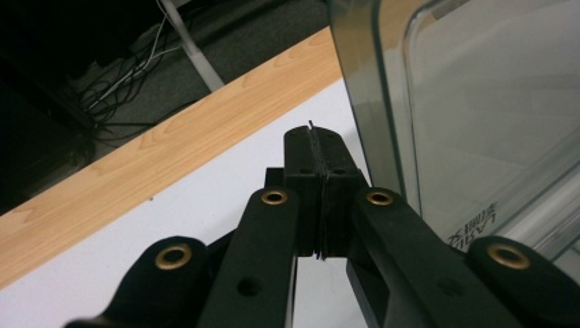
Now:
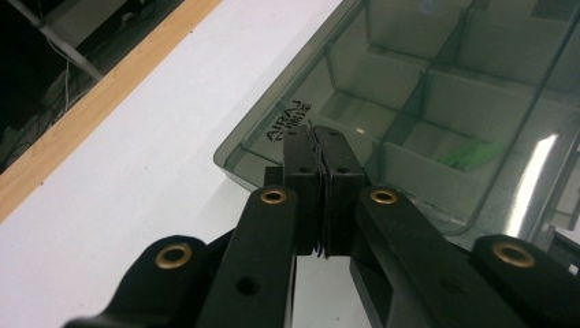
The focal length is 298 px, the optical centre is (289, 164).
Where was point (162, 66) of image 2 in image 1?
[311, 103]
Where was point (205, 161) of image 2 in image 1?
hidden
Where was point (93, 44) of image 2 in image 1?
[191, 6]
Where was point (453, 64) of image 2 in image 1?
out of view
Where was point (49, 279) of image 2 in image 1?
out of view
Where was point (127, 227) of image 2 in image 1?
hidden
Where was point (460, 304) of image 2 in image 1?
on the gripper
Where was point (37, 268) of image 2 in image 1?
hidden
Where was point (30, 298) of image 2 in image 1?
out of view
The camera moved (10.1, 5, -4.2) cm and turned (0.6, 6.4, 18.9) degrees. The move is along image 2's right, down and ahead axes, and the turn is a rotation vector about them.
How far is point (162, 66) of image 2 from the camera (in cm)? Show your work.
Match in image 1: (311, 103)
Lens distortion: small
Corrected for the turn = (311, 103) rotated by (-0.6, -6.4, -18.9) degrees = (258, 108)
Parallax in x = 258 − 162 = 96 px
Pixels from centre = 258 − 289 = -31 px
Depth = (focal length × move right − pixels from centre × move ahead) ÷ parallax = (298 × 10.1 − (-31) × (-4.2)) ÷ 96 = (3009.8 − 130.2) ÷ 96 = 2879.6 ÷ 96 = 30.0 cm
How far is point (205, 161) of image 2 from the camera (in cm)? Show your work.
Match in image 1: hidden, so can't triangulate
Depth ≈ 22.0 cm
